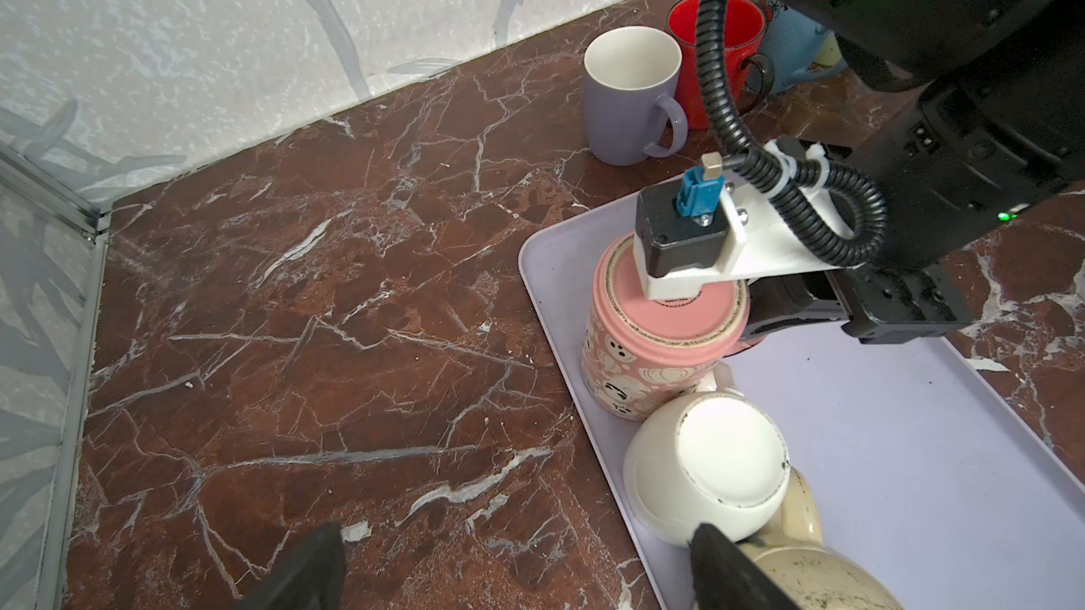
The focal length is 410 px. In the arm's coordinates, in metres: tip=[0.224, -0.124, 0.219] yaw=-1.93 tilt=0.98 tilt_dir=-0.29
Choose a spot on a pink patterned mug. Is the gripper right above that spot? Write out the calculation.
Pink patterned mug: pixel (651, 346)
Spot straight below the gripper: (549, 559)
Gap right in the image ≈ 0.062 m
Gap up in the image ≈ 0.091 m
Image right, in the arm's axes = (cos(yaw), sin(yaw)) = (cos(-1.93), sin(-1.93)) = (-0.352, -0.936)
Image up, in the arm's axes = (-sin(yaw), cos(yaw)) = (0.936, -0.352)
Move = gap right * image right + gap up * image up = 0.062 * (-0.352, -0.936) + 0.091 * (0.936, -0.352) = (0.063, -0.090) m
New position = tip + move = (0.224, -0.124) + (0.063, -0.090) = (0.287, -0.214) m
Length of the move = sqrt(0.063^2 + (-0.090)^2) = 0.110 m
Lined up (within 0.02 m)? 0.110 >= 0.02, so no
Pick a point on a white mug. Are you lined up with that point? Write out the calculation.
White mug: pixel (708, 465)
Spot straight below the gripper: (549, 559)
Gap right in the image ≈ 0.082 m
Gap up in the image ≈ 0.036 m
Image right, in the arm's axes = (cos(yaw), sin(yaw)) = (cos(-1.93), sin(-1.93)) = (-0.352, -0.936)
Image up, in the arm's axes = (-sin(yaw), cos(yaw)) = (0.936, -0.352)
Move = gap right * image right + gap up * image up = 0.082 * (-0.352, -0.936) + 0.036 * (0.936, -0.352) = (0.005, -0.089) m
New position = tip + move = (0.224, -0.124) + (0.005, -0.089) = (0.229, -0.213) m
Length of the move = sqrt(0.005^2 + (-0.089)^2) = 0.089 m
Lined up (within 0.02 m)? 0.089 >= 0.02, so no
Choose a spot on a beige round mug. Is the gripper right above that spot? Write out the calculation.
Beige round mug: pixel (821, 597)
Spot straight below the gripper: (549, 559)
Gap right in the image ≈ 0.127 m
Gap up in the image ≈ -0.015 m
Image right, in the arm's axes = (cos(yaw), sin(yaw)) = (cos(-1.93), sin(-1.93)) = (-0.352, -0.936)
Image up, in the arm's axes = (-sin(yaw), cos(yaw)) = (0.936, -0.352)
Move = gap right * image right + gap up * image up = 0.127 * (-0.352, -0.936) + (-0.015) * (0.936, -0.352) = (-0.059, -0.114) m
New position = tip + move = (0.224, -0.124) + (-0.059, -0.114) = (0.165, -0.238) m
Length of the move = sqrt((-0.059)^2 + (-0.114)^2) = 0.128 m
Lined up (within 0.02 m)? 0.128 >= 0.02, so no
